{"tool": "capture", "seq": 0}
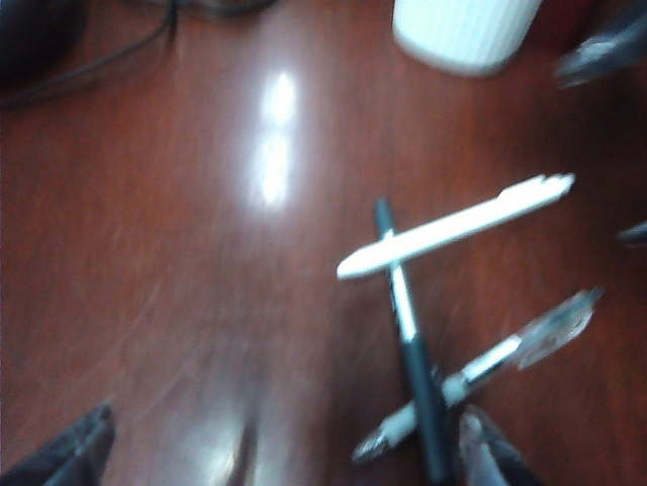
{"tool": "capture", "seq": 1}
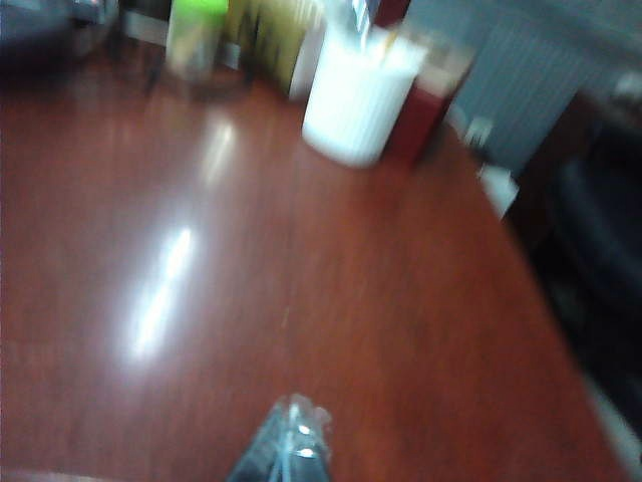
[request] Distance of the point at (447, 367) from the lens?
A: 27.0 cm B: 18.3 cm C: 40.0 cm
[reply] A: 27.0 cm
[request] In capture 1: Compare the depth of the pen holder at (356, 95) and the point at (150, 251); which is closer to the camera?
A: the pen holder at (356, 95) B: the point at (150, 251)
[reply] B: the point at (150, 251)
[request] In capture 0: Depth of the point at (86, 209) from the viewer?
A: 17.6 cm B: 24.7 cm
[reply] B: 24.7 cm
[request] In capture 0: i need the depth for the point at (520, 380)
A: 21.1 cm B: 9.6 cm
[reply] A: 21.1 cm
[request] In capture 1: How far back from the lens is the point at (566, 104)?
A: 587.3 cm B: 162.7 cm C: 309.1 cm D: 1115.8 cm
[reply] B: 162.7 cm
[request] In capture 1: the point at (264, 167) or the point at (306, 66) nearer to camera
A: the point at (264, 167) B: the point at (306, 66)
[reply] A: the point at (264, 167)
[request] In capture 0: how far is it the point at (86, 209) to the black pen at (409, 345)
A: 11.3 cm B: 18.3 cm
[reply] B: 18.3 cm
